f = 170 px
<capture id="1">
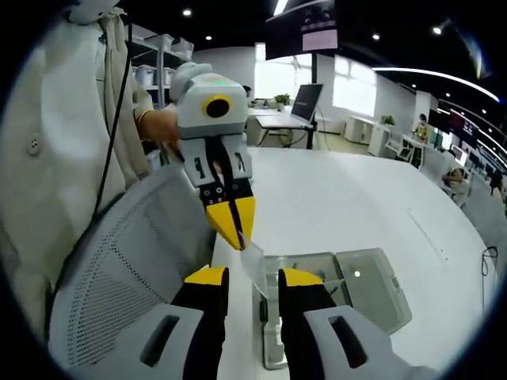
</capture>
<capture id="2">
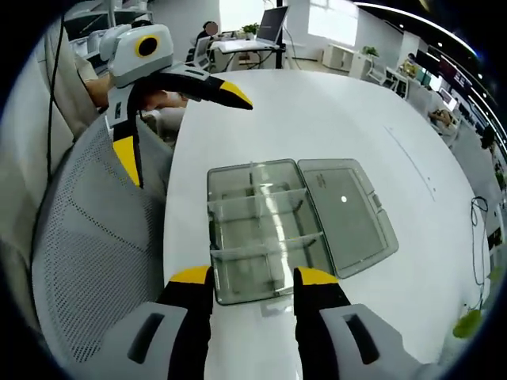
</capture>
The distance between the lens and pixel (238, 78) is 52.4 centimeters.
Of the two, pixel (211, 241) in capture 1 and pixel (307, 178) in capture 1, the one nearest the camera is pixel (211, 241) in capture 1.
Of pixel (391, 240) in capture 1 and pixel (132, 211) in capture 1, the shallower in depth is pixel (132, 211) in capture 1.
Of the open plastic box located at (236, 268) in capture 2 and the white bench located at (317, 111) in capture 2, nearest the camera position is the open plastic box.
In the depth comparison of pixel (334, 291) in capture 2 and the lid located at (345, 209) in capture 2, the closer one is pixel (334, 291) in capture 2.
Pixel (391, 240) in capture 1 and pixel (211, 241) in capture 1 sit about 41.6 centimeters from each other.
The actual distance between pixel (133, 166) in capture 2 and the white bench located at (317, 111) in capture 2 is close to 42.4 centimeters.
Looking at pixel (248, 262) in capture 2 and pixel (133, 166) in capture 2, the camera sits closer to pixel (133, 166) in capture 2.
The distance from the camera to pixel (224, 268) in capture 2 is 18.6 centimeters.
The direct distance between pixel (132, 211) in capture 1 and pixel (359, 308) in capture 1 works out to 34.3 centimeters.
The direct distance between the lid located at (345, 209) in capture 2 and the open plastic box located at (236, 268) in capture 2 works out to 15.6 centimeters.
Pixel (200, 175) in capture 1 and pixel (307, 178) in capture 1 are 43.2 centimeters apart.
